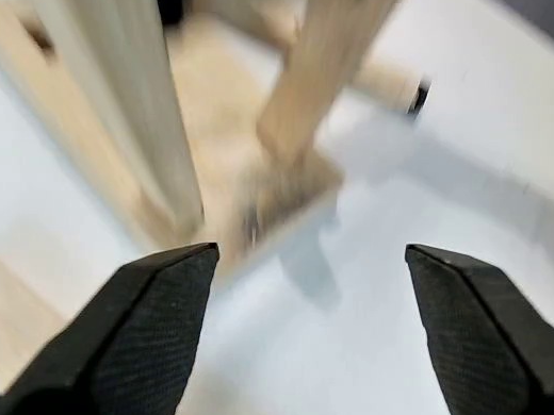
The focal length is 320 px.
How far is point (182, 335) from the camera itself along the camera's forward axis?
7.8cm

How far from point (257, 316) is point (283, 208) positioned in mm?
72

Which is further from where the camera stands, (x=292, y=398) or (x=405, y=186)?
(x=405, y=186)

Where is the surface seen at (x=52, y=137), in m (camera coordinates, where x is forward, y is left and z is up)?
(0.235, 0.148, 0.046)

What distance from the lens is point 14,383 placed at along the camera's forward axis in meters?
0.052

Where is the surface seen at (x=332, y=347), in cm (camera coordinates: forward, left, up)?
(19.5, -3.5, -8.8)

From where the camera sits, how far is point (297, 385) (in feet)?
0.588

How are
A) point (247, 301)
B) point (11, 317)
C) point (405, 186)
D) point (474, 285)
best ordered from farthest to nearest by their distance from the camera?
point (405, 186)
point (247, 301)
point (11, 317)
point (474, 285)

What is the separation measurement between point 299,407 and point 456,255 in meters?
0.142

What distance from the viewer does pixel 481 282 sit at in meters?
0.062

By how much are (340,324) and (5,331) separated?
0.561ft

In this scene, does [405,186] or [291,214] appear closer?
[291,214]

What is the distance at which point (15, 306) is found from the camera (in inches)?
6.16

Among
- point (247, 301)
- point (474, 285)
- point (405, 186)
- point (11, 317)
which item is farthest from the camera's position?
point (405, 186)

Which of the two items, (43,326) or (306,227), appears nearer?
(43,326)

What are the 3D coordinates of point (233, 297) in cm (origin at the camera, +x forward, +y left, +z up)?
(19.9, 2.6, -5.6)

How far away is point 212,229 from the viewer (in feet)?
0.658

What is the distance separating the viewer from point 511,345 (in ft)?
0.163

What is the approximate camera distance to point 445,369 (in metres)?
0.070

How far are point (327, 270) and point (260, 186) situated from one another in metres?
0.076

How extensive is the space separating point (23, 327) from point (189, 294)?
0.119m

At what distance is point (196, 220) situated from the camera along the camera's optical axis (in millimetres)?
191
